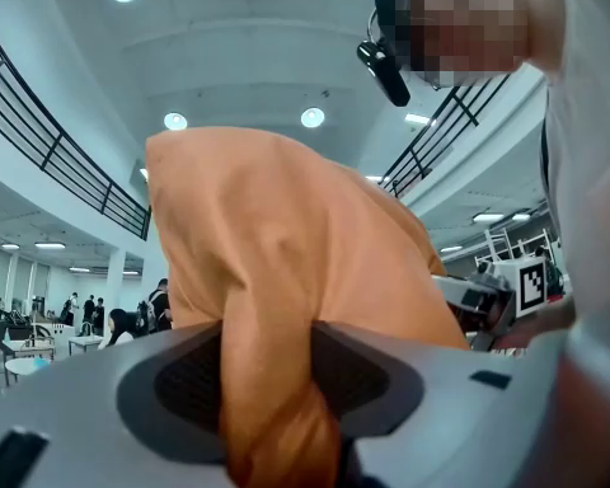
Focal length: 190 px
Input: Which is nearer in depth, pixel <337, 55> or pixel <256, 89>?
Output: pixel <337, 55>
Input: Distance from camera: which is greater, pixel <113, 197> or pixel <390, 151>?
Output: pixel <390, 151>
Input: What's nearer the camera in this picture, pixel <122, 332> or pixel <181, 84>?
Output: pixel <122, 332>
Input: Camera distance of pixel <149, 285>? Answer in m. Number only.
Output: 3.65
